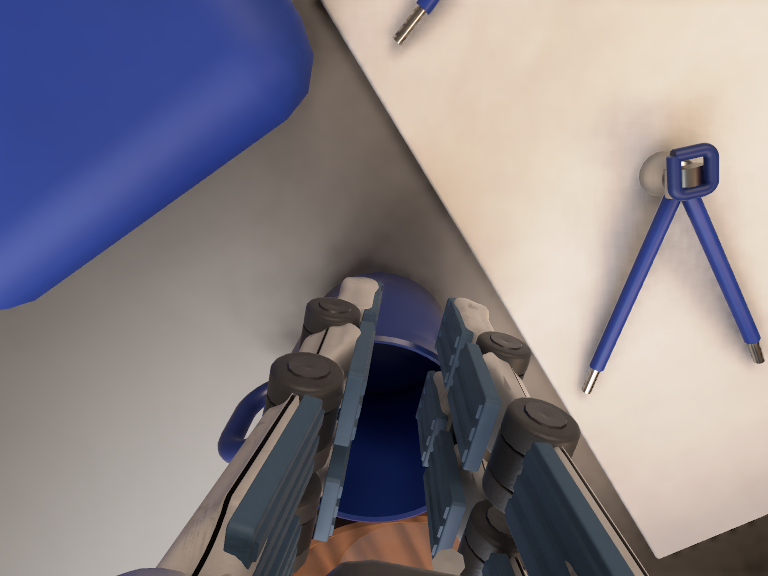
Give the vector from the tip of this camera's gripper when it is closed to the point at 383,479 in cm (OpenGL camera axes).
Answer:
(-0.5, -6.1, -7.7)

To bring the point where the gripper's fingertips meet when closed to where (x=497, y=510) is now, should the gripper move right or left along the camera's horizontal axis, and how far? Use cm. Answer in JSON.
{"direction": "right", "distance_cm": 2.1}

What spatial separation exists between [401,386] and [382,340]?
11.6 centimetres

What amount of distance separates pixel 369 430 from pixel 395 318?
89 mm

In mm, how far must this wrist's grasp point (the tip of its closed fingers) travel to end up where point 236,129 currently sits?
127

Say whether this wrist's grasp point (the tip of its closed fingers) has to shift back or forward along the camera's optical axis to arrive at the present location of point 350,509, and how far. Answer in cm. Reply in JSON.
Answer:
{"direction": "forward", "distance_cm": 6.0}

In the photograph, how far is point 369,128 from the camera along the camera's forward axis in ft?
0.80

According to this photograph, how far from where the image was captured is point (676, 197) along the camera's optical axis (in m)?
0.22

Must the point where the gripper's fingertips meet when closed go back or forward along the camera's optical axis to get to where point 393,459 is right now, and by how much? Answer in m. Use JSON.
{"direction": "forward", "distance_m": 0.088}

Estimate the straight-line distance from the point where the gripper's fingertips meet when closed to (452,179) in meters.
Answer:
0.13

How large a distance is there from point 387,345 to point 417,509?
0.315 ft

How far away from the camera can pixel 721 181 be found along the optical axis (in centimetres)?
24.1

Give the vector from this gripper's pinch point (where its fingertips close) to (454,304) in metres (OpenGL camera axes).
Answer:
(0.017, 0.023, -0.005)

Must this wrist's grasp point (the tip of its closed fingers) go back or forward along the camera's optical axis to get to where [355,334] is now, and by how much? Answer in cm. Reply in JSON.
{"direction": "back", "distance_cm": 3.2}

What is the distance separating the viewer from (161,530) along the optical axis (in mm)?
334

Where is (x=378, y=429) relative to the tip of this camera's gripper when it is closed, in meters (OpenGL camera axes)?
(-0.008, -0.048, -0.111)

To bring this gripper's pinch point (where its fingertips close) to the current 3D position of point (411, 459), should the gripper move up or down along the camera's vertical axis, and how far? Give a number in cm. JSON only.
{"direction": "down", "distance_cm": 5.4}

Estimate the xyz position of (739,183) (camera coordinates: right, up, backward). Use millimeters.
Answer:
(179, 53, -241)

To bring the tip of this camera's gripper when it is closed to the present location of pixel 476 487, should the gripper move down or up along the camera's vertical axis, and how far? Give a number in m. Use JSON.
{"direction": "down", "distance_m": 0.020}

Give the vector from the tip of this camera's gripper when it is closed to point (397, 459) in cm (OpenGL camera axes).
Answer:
(0.2, -5.5, -8.8)
